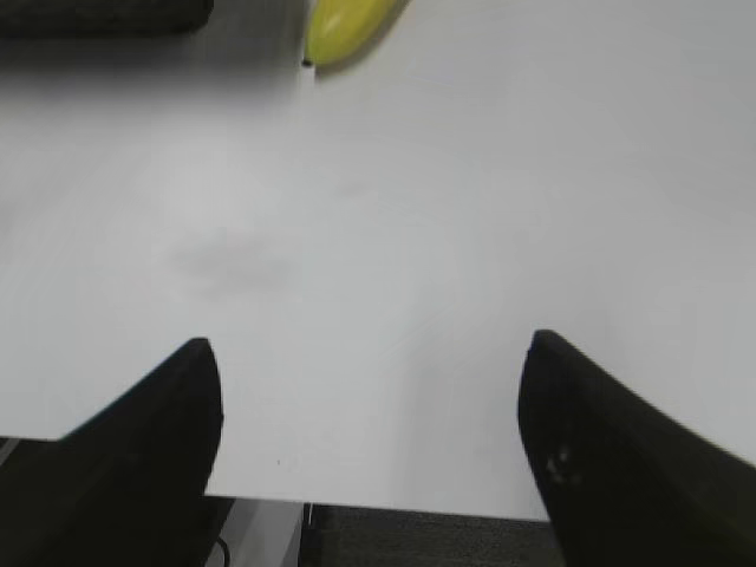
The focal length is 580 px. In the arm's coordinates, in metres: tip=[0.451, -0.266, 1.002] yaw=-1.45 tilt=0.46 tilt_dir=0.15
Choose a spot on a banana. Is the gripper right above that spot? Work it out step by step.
Banana: pixel (343, 24)
Going straight down, the gripper lands at: (373, 319)
Gap right in the image ~ -0.015 m
Gap up in the image ~ 0.159 m
Image right, in the arm's axes = (cos(yaw), sin(yaw)) = (cos(-1.45), sin(-1.45)) = (0.121, -0.993)
Image up, in the arm's axes = (-sin(yaw), cos(yaw)) = (0.993, 0.121)
Move = gap right * image right + gap up * image up = -0.015 * (0.121, -0.993) + 0.159 * (0.993, 0.121) = (0.156, 0.034) m
New position = tip + move = (0.451, -0.266) + (0.156, 0.034) = (0.607, -0.232) m
Distance to move = sqrt(0.156**2 + 0.034**2) = 0.160 m
Lined up (within 0.02 m)? 0.160 >= 0.02, so no
